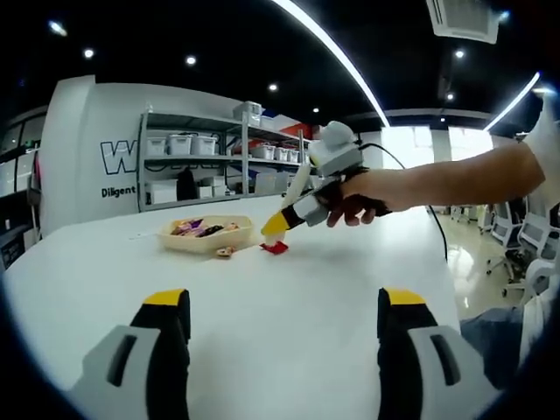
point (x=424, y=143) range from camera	3905 millimetres
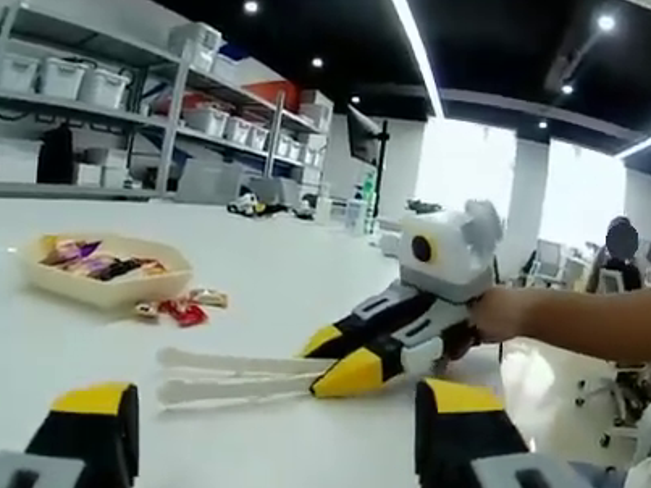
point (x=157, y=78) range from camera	2623 millimetres
